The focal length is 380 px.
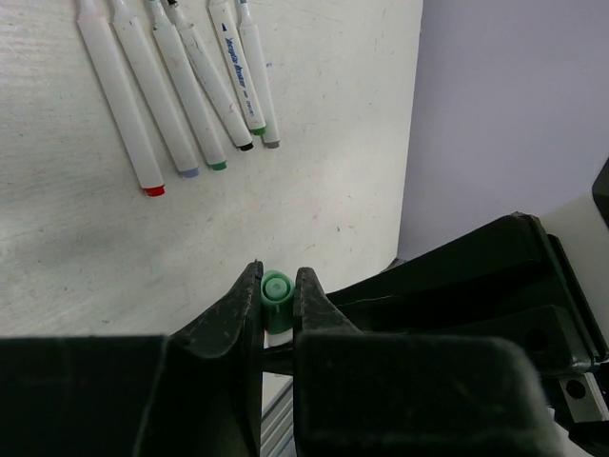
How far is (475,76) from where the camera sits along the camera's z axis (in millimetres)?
616

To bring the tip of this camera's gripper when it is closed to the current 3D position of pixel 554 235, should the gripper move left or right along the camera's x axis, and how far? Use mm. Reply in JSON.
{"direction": "right", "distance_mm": 105}

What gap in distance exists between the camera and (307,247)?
1.357ft

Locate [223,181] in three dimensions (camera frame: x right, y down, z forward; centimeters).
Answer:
(-5.5, -3.7, 27.5)

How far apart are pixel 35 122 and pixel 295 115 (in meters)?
0.216

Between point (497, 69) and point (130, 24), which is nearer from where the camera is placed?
point (130, 24)

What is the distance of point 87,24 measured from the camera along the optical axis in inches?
6.65

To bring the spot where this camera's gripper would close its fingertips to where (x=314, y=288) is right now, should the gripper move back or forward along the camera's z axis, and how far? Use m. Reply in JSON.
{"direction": "back", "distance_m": 0.035}

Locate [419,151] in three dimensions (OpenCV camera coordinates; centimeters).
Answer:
(23.1, -15.2, 70.6)

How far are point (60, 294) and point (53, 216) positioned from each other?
4.1 centimetres

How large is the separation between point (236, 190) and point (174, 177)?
62mm

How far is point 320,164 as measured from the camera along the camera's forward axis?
0.398 m

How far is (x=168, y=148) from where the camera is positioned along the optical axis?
0.224 meters

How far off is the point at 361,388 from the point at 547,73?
0.704 meters

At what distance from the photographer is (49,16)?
160 mm

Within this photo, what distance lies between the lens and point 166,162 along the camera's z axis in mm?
227

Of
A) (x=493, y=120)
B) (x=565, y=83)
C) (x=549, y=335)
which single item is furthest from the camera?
(x=493, y=120)

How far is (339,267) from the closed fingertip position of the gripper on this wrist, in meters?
0.362

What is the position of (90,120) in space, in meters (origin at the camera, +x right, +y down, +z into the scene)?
(-0.103, -0.055, 0.184)

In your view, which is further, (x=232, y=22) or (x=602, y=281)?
(x=232, y=22)

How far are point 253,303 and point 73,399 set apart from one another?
72 mm

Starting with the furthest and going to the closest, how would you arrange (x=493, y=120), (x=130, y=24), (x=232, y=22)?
(x=493, y=120) > (x=232, y=22) > (x=130, y=24)

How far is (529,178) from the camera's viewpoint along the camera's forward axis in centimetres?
63.0

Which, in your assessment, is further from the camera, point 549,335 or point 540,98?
point 540,98

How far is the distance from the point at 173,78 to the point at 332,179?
0.246 meters

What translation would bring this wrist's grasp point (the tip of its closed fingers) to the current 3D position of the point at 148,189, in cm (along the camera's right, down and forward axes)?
(-8.1, -4.1, 6.6)

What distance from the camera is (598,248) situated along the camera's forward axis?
132 mm
